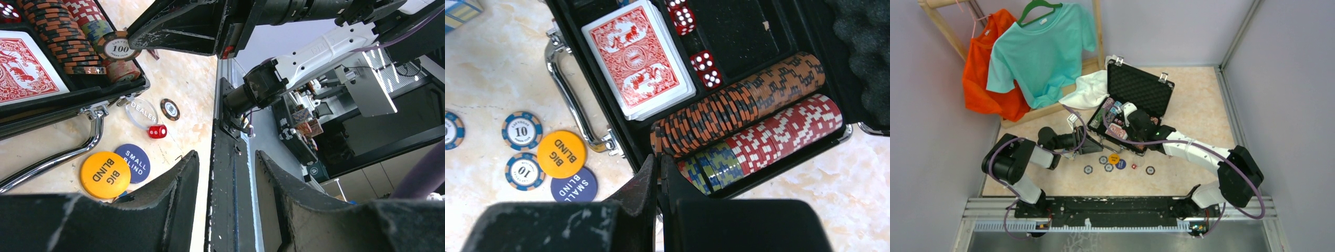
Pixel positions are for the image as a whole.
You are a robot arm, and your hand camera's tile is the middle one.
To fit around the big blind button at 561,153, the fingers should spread 5 cm.
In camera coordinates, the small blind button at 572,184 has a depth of 24 cm.
